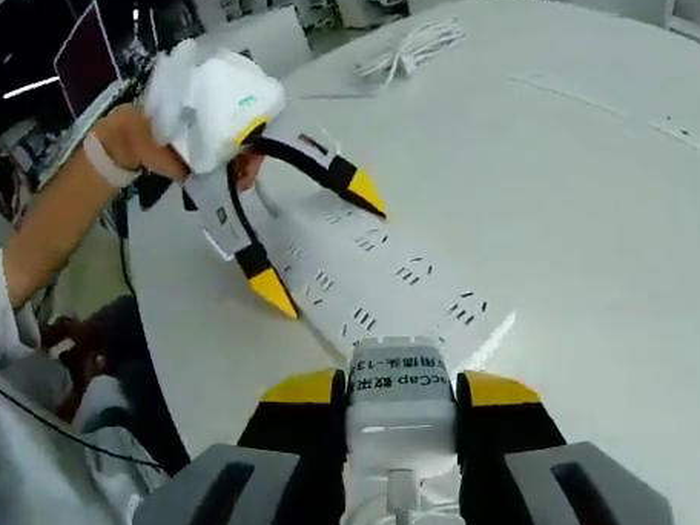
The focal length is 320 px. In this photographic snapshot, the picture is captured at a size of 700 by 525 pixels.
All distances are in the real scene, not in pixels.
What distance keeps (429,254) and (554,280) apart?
96mm

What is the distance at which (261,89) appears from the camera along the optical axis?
16.0 cm

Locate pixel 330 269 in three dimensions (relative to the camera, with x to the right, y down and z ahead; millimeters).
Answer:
(-15, 5, 245)

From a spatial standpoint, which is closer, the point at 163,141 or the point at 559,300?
the point at 163,141

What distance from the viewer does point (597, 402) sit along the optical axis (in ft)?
0.470

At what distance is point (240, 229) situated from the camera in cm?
22.5

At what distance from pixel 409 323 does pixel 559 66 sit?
0.454 meters

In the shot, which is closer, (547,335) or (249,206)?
(547,335)

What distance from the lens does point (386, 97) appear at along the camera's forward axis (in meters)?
0.420

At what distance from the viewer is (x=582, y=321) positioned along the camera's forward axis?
175 mm

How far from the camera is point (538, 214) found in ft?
0.763

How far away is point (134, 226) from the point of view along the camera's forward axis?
0.485 meters

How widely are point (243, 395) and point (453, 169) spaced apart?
0.912 feet

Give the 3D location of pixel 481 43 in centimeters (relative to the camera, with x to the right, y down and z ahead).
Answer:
(22.6, -39.8, 45.6)

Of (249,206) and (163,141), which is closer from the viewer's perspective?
(163,141)

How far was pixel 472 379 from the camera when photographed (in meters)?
0.096

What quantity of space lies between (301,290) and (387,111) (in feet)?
0.913

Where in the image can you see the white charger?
(401, 393)
